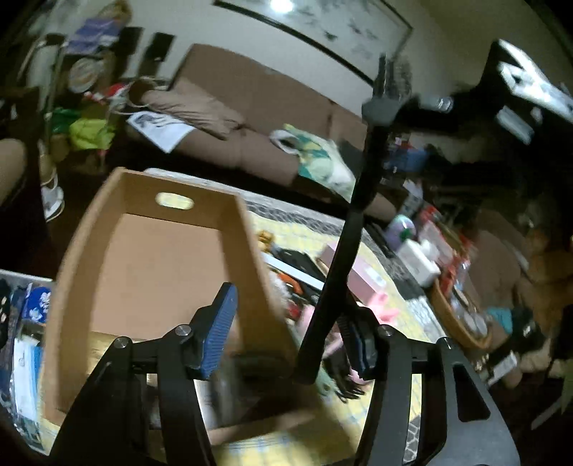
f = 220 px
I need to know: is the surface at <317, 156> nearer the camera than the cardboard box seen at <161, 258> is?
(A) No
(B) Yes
(A)
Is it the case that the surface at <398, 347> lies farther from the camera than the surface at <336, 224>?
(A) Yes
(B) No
(B)
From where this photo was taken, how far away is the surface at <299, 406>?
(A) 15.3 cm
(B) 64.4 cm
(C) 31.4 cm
(A)
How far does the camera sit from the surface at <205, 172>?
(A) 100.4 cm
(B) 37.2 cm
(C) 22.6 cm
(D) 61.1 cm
(A)
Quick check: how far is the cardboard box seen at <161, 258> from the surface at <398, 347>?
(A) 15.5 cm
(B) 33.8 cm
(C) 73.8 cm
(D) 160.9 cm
(B)
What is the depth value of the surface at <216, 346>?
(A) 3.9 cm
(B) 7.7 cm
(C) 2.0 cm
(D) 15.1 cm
(B)
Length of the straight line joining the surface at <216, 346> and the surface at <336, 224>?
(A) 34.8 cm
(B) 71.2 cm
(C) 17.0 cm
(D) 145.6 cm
(B)
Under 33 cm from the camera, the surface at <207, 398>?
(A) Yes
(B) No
(A)
